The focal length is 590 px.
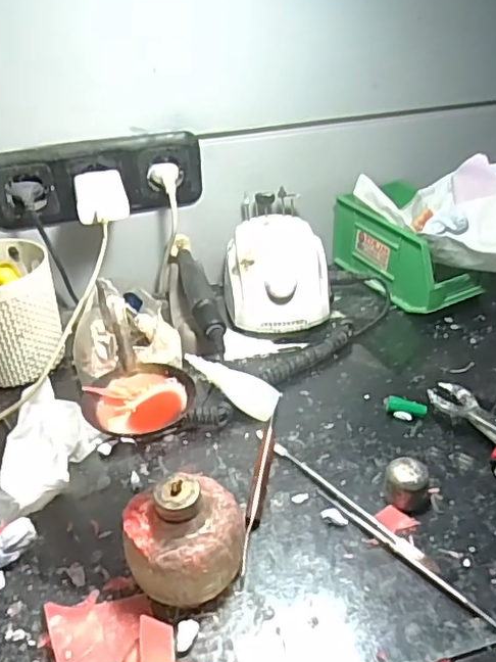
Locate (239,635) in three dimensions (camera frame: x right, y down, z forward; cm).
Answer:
(-0.5, 18.3, 35.4)

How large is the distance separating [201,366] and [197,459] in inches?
3.05

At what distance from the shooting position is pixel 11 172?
0.571m

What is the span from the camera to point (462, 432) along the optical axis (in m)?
0.481

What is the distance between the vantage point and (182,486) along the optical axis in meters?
0.356

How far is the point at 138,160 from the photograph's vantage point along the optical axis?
608mm

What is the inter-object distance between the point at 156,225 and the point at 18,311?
0.683ft

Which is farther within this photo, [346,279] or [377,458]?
[346,279]

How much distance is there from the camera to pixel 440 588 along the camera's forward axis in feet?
1.225

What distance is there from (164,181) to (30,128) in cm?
14.0

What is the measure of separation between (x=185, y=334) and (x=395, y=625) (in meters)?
0.313

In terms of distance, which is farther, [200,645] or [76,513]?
[76,513]

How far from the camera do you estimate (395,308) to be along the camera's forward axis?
0.638 m

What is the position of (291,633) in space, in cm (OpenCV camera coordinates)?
(2.6, 18.3, 35.6)

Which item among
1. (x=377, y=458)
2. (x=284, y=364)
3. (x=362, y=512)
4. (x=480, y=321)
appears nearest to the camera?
(x=362, y=512)

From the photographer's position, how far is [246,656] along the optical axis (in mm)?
344

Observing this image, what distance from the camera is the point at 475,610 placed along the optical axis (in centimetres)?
36.0

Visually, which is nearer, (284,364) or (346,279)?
(284,364)

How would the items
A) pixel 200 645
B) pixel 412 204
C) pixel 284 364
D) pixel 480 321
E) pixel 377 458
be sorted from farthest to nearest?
1. pixel 412 204
2. pixel 480 321
3. pixel 284 364
4. pixel 377 458
5. pixel 200 645

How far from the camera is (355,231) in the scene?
0.665 m

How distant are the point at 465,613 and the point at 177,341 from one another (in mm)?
282

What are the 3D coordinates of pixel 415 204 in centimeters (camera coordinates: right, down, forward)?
(19.4, -14.6, 67.7)

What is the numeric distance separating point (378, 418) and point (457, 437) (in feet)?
0.213
